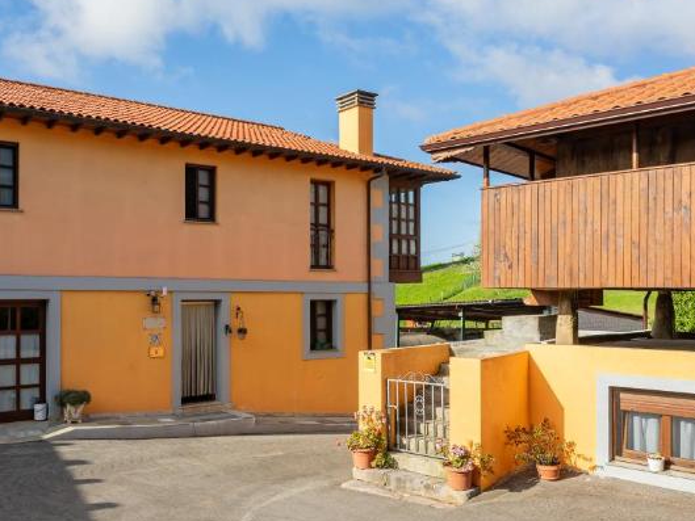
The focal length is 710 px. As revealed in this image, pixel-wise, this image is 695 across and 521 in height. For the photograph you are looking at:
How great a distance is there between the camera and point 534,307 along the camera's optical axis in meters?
24.3

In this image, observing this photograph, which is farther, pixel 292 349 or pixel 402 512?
pixel 292 349

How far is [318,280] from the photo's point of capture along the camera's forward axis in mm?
17859

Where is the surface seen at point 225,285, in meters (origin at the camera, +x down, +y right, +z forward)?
(0.56, -2.81, 16.10)

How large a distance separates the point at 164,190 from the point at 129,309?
8.70ft

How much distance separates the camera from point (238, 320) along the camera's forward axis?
53.5 feet

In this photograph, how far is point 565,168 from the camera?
40.3ft

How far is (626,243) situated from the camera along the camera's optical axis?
10544mm

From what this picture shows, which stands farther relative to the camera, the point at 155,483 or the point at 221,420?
the point at 221,420

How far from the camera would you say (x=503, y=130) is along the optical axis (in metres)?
11.4

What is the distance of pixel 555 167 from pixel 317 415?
851 centimetres

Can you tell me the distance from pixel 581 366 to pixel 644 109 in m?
3.72

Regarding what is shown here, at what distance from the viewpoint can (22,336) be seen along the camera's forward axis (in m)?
13.4

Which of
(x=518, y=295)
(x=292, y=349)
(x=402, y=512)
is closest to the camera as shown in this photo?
(x=402, y=512)

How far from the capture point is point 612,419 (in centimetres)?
1058

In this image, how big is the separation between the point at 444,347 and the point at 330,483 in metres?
3.82

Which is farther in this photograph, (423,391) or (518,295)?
(518,295)

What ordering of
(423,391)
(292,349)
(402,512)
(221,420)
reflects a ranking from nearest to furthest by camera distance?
(402,512)
(423,391)
(221,420)
(292,349)

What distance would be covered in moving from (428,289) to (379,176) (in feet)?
107

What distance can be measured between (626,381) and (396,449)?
341 cm

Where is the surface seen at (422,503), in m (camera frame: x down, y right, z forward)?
(3.18, 0.95, 9.71)

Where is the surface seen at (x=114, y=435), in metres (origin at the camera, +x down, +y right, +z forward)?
(3.22, -4.32, 13.07)

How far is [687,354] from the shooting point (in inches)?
391
